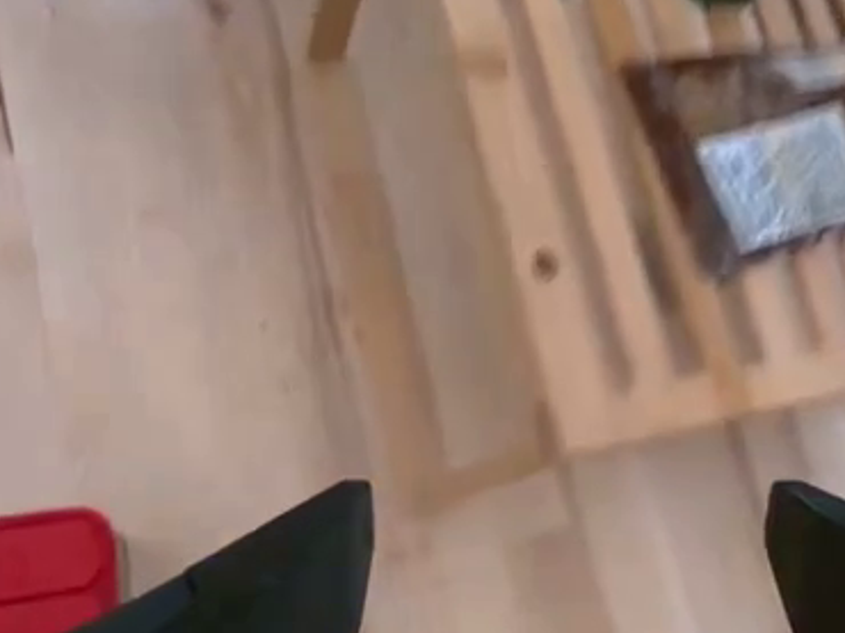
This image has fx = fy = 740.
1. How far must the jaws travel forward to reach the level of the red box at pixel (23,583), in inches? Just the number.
3.5
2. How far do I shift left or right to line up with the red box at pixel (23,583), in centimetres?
15.5 left
